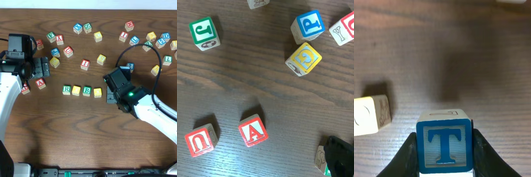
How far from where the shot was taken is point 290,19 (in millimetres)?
239

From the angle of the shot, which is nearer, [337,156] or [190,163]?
[337,156]

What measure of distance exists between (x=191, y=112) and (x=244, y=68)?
0.100 m

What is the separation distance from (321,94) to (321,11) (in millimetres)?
122

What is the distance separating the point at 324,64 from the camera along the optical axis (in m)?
0.242

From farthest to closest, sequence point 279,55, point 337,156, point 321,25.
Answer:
point 279,55 → point 321,25 → point 337,156

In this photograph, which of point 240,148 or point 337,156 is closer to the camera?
point 337,156

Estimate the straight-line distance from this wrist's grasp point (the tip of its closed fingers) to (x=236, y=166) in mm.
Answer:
153

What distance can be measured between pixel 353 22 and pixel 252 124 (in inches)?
7.19

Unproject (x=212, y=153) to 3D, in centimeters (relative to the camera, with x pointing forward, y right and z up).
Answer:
(22.0, -7.6, -9.3)

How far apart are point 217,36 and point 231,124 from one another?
123mm

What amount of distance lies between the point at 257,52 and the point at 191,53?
0.316 feet

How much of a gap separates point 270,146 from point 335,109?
0.108 m

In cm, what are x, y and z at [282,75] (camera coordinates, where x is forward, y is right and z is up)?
(23.5, 2.4, 1.9)

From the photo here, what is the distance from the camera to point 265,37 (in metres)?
0.234

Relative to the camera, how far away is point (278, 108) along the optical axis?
0.764 feet

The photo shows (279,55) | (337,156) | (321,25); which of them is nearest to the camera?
(337,156)

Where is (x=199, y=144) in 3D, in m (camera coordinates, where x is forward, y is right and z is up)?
(0.190, -0.082, -0.070)

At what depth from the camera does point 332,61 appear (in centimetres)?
24.4

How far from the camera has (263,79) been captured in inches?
9.13

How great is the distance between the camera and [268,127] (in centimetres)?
23.0

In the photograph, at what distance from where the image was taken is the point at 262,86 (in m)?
0.231

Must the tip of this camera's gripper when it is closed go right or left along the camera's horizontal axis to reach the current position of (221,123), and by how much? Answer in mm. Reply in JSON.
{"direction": "left", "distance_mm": 50}

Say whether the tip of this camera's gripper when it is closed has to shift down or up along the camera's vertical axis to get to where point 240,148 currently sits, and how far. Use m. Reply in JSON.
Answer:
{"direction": "down", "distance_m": 0.051}

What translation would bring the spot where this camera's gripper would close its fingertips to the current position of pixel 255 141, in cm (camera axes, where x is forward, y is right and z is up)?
(10.4, 0.0, -3.2)

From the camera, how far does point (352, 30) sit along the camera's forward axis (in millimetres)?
216

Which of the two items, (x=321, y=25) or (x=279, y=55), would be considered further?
(x=279, y=55)
